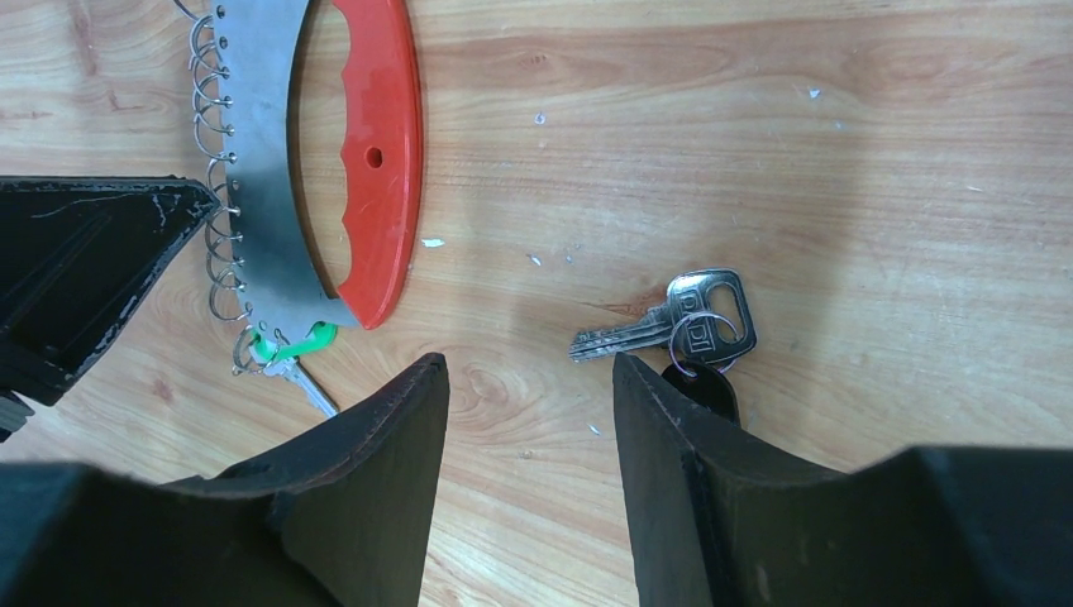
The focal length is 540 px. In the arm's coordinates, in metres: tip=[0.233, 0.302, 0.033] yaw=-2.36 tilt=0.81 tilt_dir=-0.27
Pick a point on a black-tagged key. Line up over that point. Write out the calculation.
Black-tagged key: at (709, 388)
Spot straight below the gripper: (543, 347)
Offset right in the picture ≈ 0.051 m
Offset up in the picture ≈ -0.003 m
Picture right, in the arm's axes = (cos(yaw), sin(yaw)) = (cos(-2.36), sin(-2.36)) = (-0.710, -0.704)
Picture up, in the arm's axes = (-sin(yaw), cos(yaw)) = (0.704, -0.710)
Move = offset right * picture right + offset up * picture up = 0.051 * (-0.710, -0.704) + (-0.003) * (0.704, -0.710) = (-0.038, -0.034) m
New position = tip + move = (0.233, 0.302) + (-0.038, -0.034) = (0.195, 0.268) m
Distance to move = sqrt((-0.038)^2 + (-0.034)^2) = 0.051 m
Already lined up (within 0.02 m)? 0.051 >= 0.02, so no
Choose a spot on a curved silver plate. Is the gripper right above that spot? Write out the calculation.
Curved silver plate: at (258, 25)
Spot straight below the gripper: (543, 347)
Offset right in the picture ≈ -0.103 m
Offset up in the picture ≈ 0.105 m
Picture right, in the arm's axes = (cos(yaw), sin(yaw)) = (cos(-2.36), sin(-2.36)) = (-0.710, -0.704)
Picture up, in the arm's axes = (-sin(yaw), cos(yaw)) = (0.704, -0.710)
Move = offset right * picture right + offset up * picture up = -0.103 * (-0.710, -0.704) + 0.105 * (0.704, -0.710) = (0.147, -0.002) m
New position = tip + move = (0.233, 0.302) + (0.147, -0.002) = (0.380, 0.300) m
Distance to move = sqrt(0.147^2 + (-0.002)^2) = 0.147 m
Lined up (within 0.02 m)? 0.147 >= 0.02, so no
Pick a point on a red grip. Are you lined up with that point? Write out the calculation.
Red grip: at (385, 138)
Spot straight below the gripper: (543, 347)
Offset right in the picture ≈ -0.051 m
Offset up in the picture ≈ 0.065 m
Picture right, in the arm's axes = (cos(yaw), sin(yaw)) = (cos(-2.36), sin(-2.36)) = (-0.710, -0.704)
Picture up, in the arm's axes = (-sin(yaw), cos(yaw)) = (0.704, -0.710)
Move = offset right * picture right + offset up * picture up = -0.051 * (-0.710, -0.704) + 0.065 * (0.704, -0.710) = (0.082, -0.010) m
New position = tip + move = (0.233, 0.302) + (0.082, -0.010) = (0.315, 0.292) m
Distance to move = sqrt(0.082^2 + (-0.010)^2) = 0.083 m
Lined up (within 0.02 m)? 0.083 >= 0.02, so no
